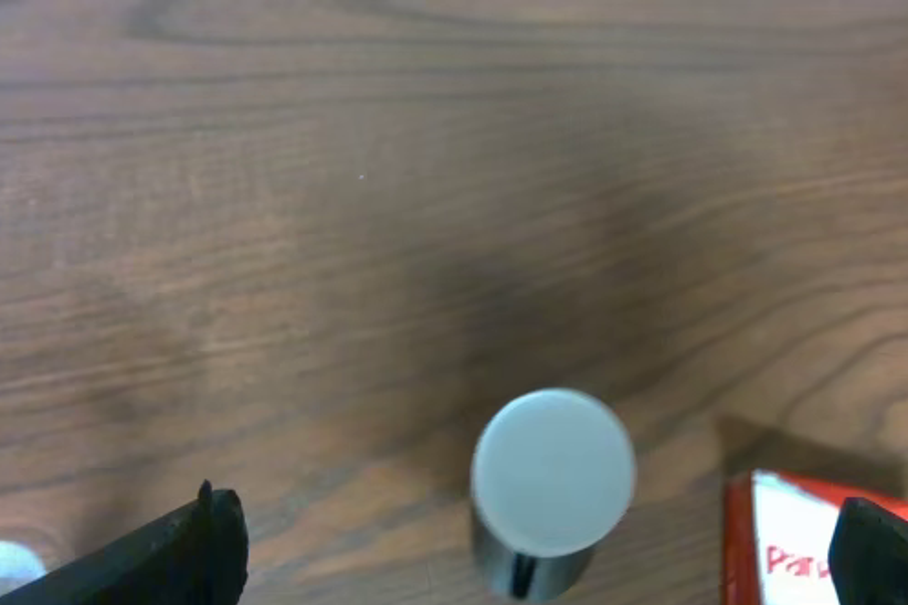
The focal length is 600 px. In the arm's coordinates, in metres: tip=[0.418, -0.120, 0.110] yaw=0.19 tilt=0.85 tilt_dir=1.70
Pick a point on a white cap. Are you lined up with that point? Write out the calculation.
White cap: at (552, 477)
Where the gripper would land if lowered vertically: (532, 547)
Offset right in the image ≈ 0.003 m
Offset up in the image ≈ 0.012 m
Image right, in the arm's axes = (cos(yaw), sin(yaw)) = (cos(0.19), sin(0.19)) = (0.982, 0.189)
Image up, in the arm's axes = (-sin(yaw), cos(yaw)) = (-0.189, 0.982)
Move = offset right × image right + offset up × image up = 0.003 × (0.982, 0.189) + 0.012 × (-0.189, 0.982) = (0.001, 0.012) m
Goal = tip + move = (0.418, -0.120) + (0.001, 0.012) = (0.419, -0.108) m
Distance to move = √(0.001² + 0.012²) = 0.012 m
Lined up (within 0.02 m)? 0.012 < 0.02, so yes
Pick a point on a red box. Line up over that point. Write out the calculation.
Red box: at (781, 602)
Where the gripper would land if lowered vertically: (532, 547)
Offset right in the image ≈ 0.079 m
Offset up in the image ≈ -0.010 m
Image right, in the arm's axes = (cos(yaw), sin(yaw)) = (cos(0.19), sin(0.19)) = (0.982, 0.189)
Image up, in the arm's axes = (-sin(yaw), cos(yaw)) = (-0.189, 0.982)
Move = offset right × image right + offset up × image up = 0.079 × (0.982, 0.189) + (-0.010) × (-0.189, 0.982) = (0.079, 0.005) m
Goal = tip + move = (0.418, -0.120) + (0.079, 0.005) = (0.497, -0.115) m
Distance to move = √(0.079² + 0.005²) = 0.079 m
Lined up already (within 0.02 m)? 0.079 ≥ 0.02, so no
